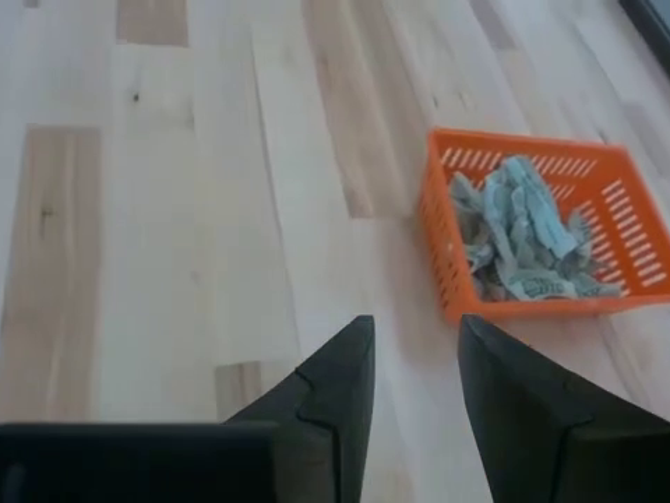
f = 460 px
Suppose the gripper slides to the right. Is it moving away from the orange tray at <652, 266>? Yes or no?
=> No
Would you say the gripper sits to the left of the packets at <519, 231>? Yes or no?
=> Yes
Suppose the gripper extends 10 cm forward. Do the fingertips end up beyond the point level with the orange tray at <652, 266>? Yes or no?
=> No
